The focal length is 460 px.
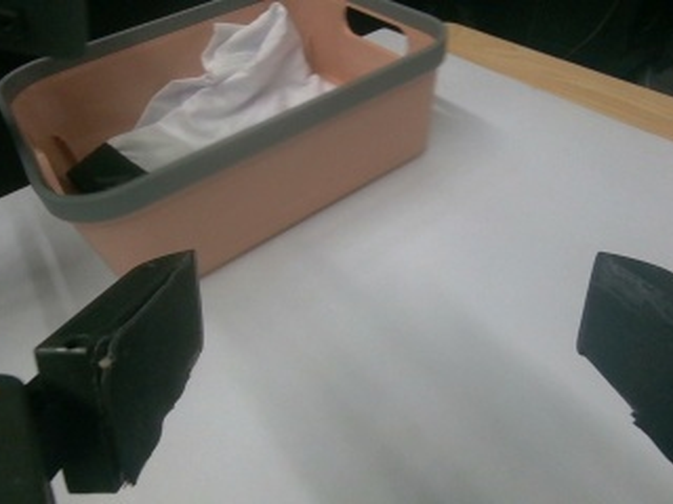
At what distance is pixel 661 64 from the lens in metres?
1.346

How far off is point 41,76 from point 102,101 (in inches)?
1.67

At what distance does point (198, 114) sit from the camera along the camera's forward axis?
0.372m

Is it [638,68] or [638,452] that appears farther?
[638,68]

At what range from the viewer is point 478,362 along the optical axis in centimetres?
22.8

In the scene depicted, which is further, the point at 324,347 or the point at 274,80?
the point at 274,80

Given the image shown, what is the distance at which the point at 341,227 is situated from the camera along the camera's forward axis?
0.309 meters

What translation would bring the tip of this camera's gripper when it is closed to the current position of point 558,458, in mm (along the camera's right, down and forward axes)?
(85, 83, 82)

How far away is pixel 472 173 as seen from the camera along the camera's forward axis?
1.092ft

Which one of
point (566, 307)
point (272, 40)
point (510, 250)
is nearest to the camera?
point (566, 307)

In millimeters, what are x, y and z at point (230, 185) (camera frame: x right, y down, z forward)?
(-59, -37, 255)

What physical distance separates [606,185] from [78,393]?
33.8cm

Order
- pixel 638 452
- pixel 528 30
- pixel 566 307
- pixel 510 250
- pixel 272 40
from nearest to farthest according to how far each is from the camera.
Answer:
pixel 638 452, pixel 566 307, pixel 510 250, pixel 272 40, pixel 528 30

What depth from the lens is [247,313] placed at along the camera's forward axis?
0.884 feet

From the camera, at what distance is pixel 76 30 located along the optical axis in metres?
0.161

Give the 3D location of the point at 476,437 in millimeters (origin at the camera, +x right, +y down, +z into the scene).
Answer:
(63, 84, 205)

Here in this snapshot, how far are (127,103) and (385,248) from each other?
0.812 ft

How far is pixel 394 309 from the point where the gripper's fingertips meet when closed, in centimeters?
15.0

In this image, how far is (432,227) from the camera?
0.300 metres

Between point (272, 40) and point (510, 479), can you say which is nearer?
point (510, 479)

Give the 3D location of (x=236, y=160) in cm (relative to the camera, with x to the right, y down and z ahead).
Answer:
(-5.2, -4.8, 24.2)

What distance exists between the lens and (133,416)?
67 mm

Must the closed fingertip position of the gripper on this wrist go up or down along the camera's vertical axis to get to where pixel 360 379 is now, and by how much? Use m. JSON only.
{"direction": "down", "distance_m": 0.058}

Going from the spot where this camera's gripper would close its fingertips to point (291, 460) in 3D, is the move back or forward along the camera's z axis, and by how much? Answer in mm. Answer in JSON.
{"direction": "forward", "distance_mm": 97}

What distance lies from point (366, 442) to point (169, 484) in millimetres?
93

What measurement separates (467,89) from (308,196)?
0.686 ft
